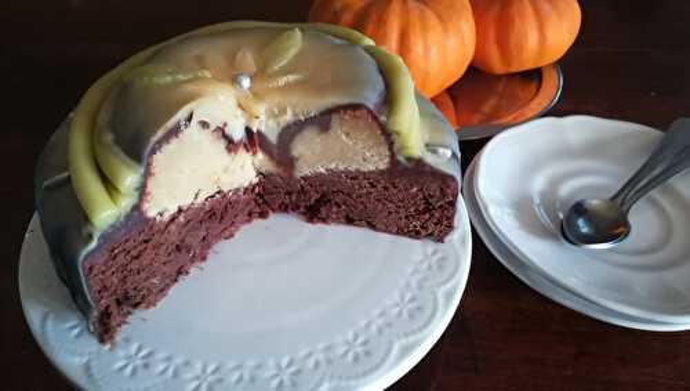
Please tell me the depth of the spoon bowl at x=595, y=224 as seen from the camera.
55.1 centimeters from the camera.
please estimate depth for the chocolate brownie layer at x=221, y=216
53.5 centimeters.
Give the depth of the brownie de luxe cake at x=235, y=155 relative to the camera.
Estimated at 53.0 centimeters.
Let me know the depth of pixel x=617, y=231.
Around 54.8 centimeters.
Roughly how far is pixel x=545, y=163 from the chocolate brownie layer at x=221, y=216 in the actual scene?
Straight line: 18.3 centimeters.
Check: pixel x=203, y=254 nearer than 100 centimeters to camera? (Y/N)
Y
